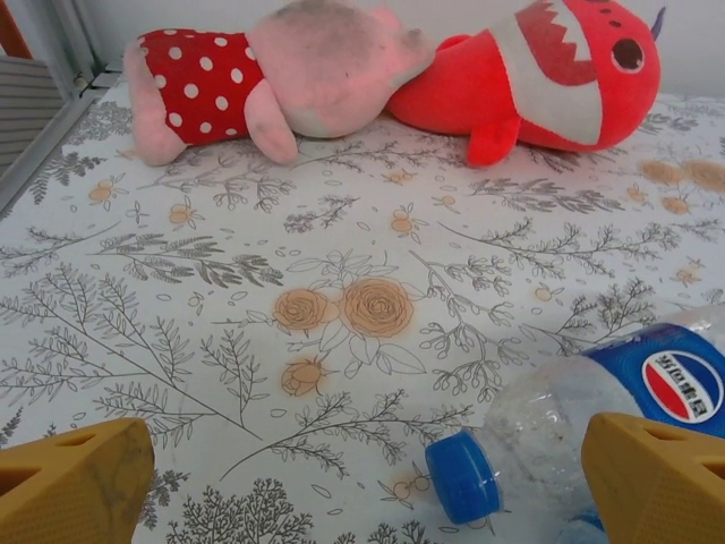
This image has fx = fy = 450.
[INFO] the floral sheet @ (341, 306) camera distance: 243 millimeters
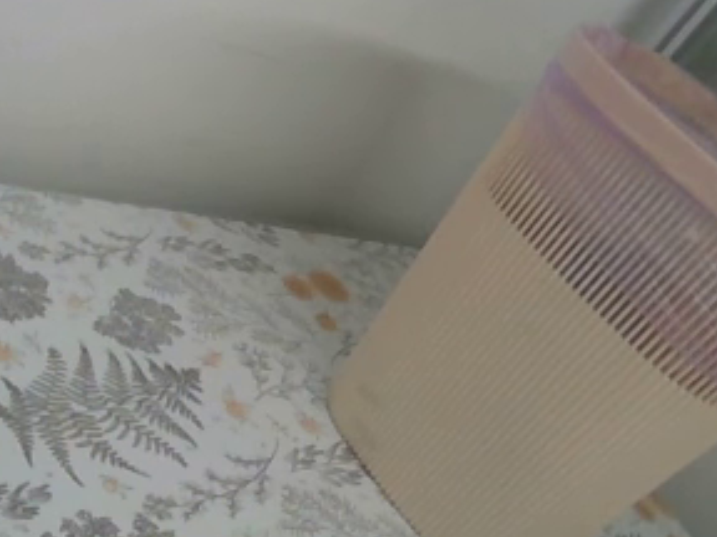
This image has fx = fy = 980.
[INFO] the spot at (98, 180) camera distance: 776 millimeters
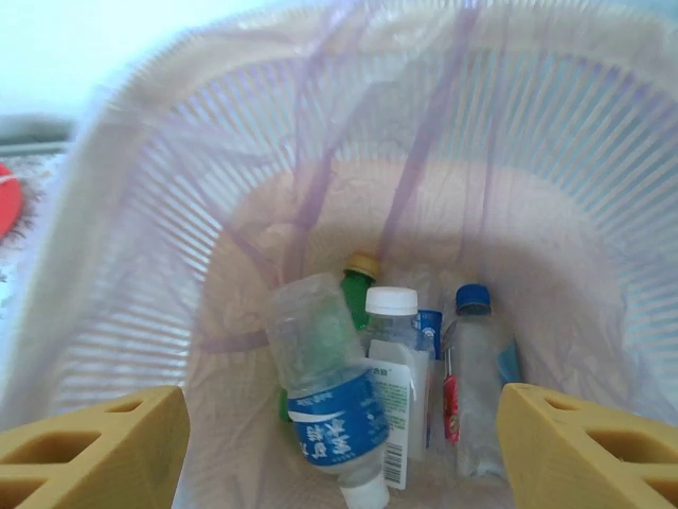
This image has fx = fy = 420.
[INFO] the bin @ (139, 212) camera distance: 179 millimeters
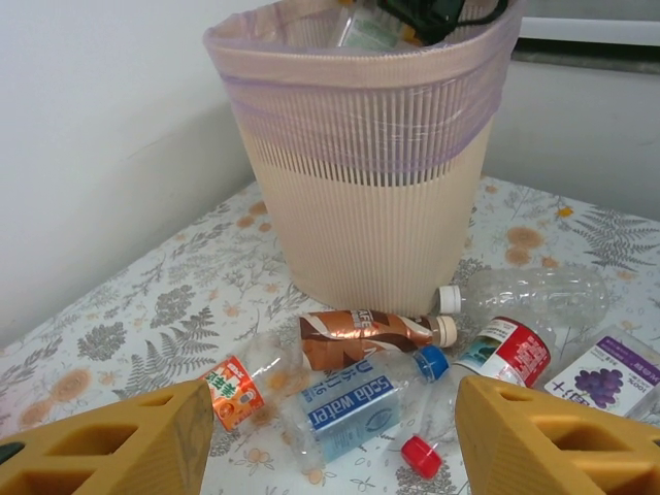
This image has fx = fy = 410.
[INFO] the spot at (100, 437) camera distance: 72 millimeters
